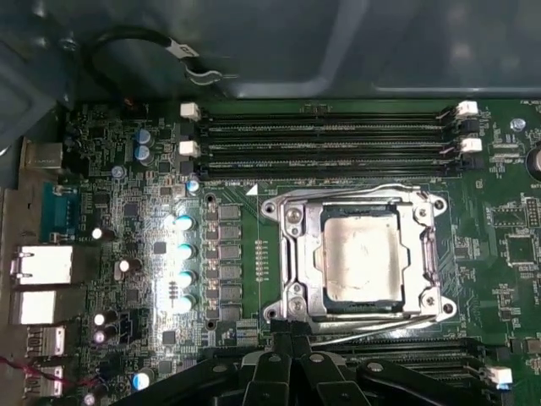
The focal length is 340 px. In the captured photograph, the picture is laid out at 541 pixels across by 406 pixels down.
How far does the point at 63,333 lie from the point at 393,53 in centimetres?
20.4

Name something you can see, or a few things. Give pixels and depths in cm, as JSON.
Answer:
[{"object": "cpu", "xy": [359, 256], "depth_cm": 17.5}, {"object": "motherboard", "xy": [111, 169], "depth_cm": 18.5}]

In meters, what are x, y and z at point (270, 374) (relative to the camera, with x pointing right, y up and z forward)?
(0.000, -0.049, 0.097)

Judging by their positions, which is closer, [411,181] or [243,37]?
[243,37]

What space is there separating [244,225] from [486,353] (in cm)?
13.8

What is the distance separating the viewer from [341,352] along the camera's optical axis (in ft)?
0.566

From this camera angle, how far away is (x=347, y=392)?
89 mm

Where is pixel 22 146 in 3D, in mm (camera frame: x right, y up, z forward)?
(-116, 29, 155)

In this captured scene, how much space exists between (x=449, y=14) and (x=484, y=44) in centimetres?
3.3

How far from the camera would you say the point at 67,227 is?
0.576 feet

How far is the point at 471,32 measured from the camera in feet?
0.462

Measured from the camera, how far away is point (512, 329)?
180mm

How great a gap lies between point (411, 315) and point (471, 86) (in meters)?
0.132

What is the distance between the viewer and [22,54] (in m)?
0.118

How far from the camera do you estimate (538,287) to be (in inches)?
7.24

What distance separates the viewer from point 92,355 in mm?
171

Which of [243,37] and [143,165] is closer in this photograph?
[243,37]
